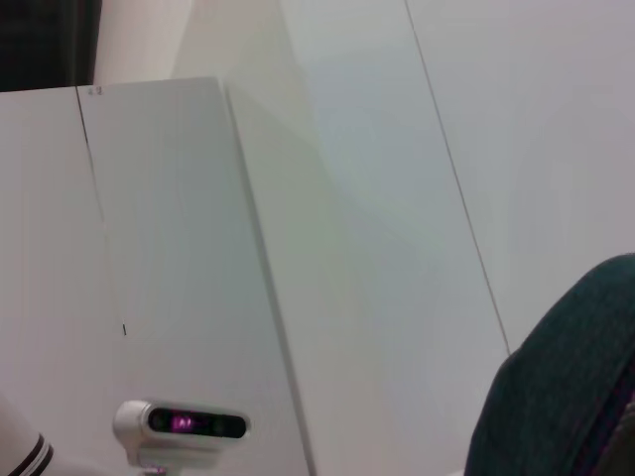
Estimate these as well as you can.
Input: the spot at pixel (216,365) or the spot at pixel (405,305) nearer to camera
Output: The spot at pixel (405,305) is nearer the lens.
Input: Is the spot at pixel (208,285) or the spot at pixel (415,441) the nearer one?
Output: Closer: the spot at pixel (415,441)
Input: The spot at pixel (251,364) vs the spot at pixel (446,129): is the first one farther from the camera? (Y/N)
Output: Y
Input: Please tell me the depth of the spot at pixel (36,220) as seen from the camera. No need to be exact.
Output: 1.4 metres, roughly.
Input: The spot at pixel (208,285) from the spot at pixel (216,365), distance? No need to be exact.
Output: The distance is about 0.2 metres.
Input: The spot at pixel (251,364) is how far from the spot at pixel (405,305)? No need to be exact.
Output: They're about 0.6 metres apart.
